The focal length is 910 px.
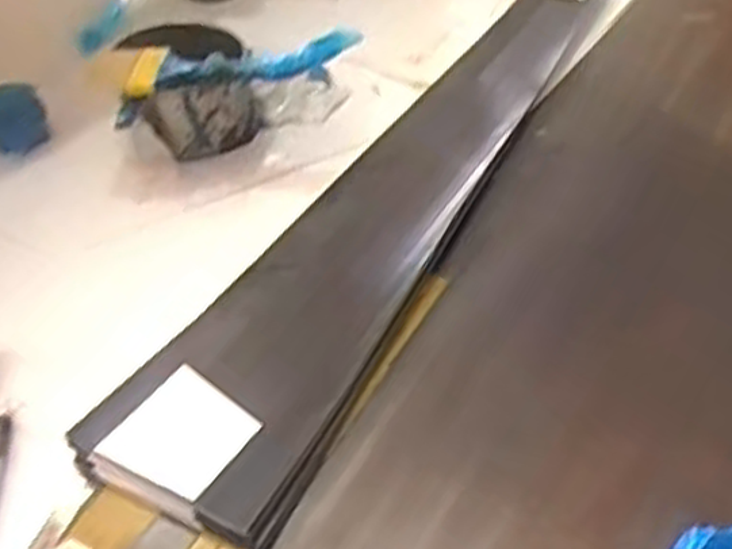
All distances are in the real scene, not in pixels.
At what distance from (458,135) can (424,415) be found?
1.325 feet

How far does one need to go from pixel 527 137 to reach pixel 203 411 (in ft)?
1.593

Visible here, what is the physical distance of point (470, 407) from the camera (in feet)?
2.376

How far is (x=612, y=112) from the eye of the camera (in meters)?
1.036

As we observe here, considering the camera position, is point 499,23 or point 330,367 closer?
point 330,367

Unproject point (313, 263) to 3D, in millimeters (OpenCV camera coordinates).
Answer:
(-48, -10, 869)

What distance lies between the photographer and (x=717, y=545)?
584 millimetres

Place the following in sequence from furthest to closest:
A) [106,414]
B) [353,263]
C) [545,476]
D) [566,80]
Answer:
1. [566,80]
2. [353,263]
3. [106,414]
4. [545,476]

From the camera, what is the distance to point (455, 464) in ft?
2.260

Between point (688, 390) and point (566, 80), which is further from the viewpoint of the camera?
point (566, 80)

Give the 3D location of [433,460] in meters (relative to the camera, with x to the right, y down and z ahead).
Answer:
(0.053, 0.144, 0.693)

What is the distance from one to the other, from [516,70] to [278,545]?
682 mm

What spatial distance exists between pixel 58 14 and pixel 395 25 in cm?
42.4

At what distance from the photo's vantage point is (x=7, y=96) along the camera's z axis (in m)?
1.111

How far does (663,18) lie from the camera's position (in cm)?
118.8

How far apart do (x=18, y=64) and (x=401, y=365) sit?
67.7 cm

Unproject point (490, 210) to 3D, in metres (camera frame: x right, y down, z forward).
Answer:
(0.127, -0.065, 0.920)

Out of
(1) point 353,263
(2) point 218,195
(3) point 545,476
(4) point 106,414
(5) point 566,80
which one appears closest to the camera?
(3) point 545,476

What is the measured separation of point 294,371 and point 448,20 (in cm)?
64.0

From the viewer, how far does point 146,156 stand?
1.016 m

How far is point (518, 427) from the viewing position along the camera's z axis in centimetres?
70.6

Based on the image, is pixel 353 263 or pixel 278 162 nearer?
pixel 353 263

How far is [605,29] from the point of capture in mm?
1177
